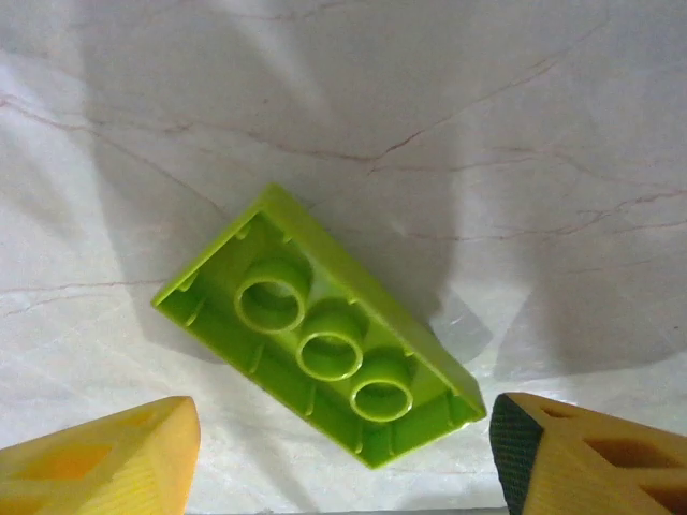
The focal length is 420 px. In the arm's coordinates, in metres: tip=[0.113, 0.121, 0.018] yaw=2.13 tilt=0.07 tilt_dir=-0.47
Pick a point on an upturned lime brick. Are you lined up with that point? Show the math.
Upturned lime brick: pixel (322, 344)
Spot straight below the gripper: (345, 411)
Error right in the image ~ -0.005 m
Error up in the image ~ 0.017 m
Image right, in the arm's axes = (cos(yaw), sin(yaw)) = (cos(2.13), sin(2.13)) = (-0.531, 0.848)
Image up, in the arm's axes = (-sin(yaw), cos(yaw)) = (-0.848, -0.531)
Move = error right * image right + error up * image up = -0.005 * (-0.531, 0.848) + 0.017 * (-0.848, -0.531) = (-0.012, -0.013) m
Goal = tip + move = (0.113, 0.121) + (-0.012, -0.013) = (0.101, 0.108) m
Distance to move = sqrt((-0.012)**2 + (-0.013)**2) = 0.018 m
Lined up (within 0.02 m)? 0.018 < 0.02, so yes
